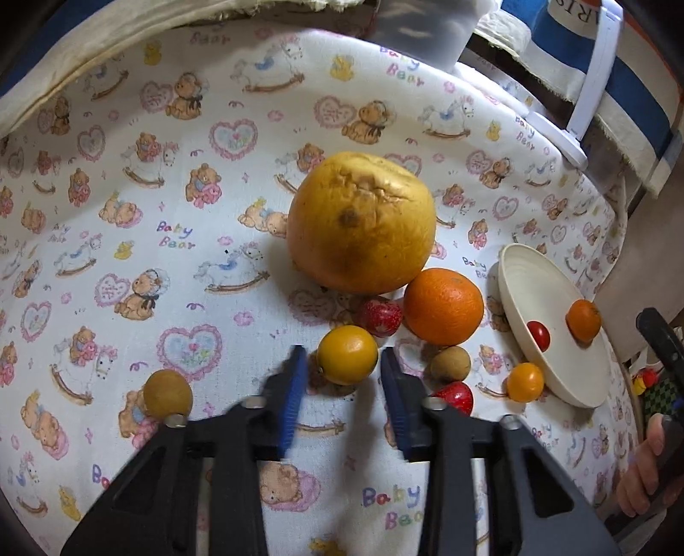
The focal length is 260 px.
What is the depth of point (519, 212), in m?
0.237
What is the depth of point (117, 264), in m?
0.129
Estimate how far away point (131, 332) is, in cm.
10.8
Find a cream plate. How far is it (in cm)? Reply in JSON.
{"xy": [535, 290], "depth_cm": 23.3}
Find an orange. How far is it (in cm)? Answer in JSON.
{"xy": [443, 303], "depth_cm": 13.4}
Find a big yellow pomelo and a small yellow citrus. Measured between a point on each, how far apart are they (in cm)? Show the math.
Big yellow pomelo: at (362, 219), depth ≈ 11.5 cm
Small yellow citrus: at (347, 352), depth ≈ 11.3 cm
Gap across the image ≈ 5.9 cm
Depth gap = 11.5 − 11.3 = 0.2 cm
Distance = √(gap across the image² + depth gap²) = √(5.9² + 0.2²) = 5.9 cm
